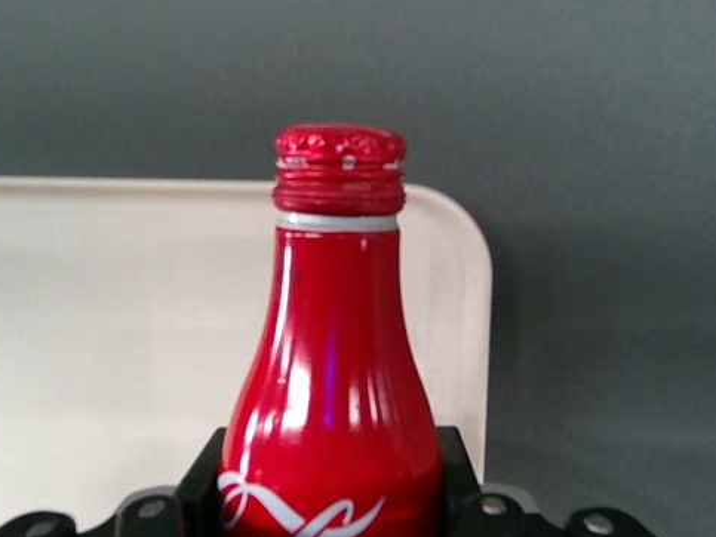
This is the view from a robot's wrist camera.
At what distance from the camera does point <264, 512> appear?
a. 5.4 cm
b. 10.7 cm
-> b. 10.7 cm
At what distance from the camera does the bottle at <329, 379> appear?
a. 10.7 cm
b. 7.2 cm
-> a. 10.7 cm
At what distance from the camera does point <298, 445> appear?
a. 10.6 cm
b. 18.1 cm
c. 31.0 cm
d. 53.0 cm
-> a. 10.6 cm
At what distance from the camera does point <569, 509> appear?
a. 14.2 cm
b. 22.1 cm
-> b. 22.1 cm
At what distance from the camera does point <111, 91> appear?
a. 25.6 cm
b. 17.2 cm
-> a. 25.6 cm
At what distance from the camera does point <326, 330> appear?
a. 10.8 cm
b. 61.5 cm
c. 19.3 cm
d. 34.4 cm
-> a. 10.8 cm
